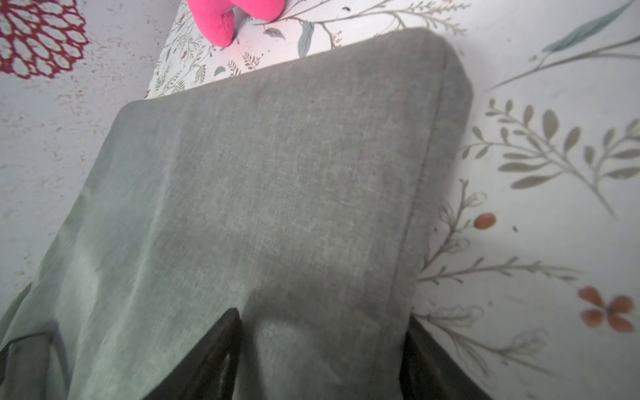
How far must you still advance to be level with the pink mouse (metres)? 0.206
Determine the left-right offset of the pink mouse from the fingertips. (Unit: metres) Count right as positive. -0.105
